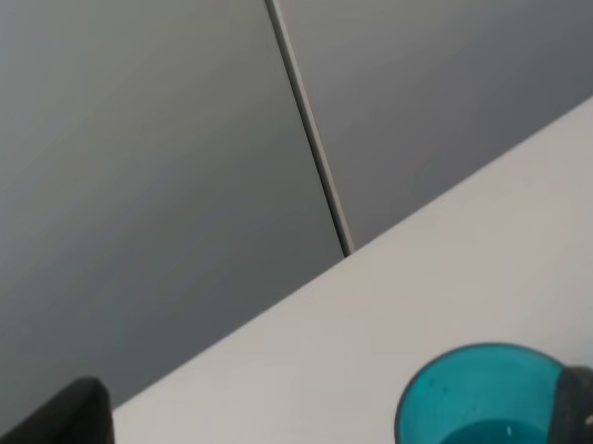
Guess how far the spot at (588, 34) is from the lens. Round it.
59 cm.
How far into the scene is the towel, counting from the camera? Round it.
Towel not found.
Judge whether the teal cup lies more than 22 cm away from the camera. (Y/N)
Y.
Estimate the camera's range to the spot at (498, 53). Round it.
56 cm.
